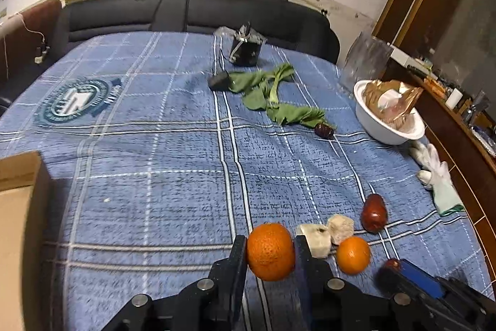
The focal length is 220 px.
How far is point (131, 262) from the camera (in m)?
0.13
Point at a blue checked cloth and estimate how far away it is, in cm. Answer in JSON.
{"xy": [171, 170], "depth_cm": 19.1}
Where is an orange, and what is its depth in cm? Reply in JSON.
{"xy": [271, 256], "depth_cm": 10.5}
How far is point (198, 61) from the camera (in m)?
0.35
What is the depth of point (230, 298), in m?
0.07
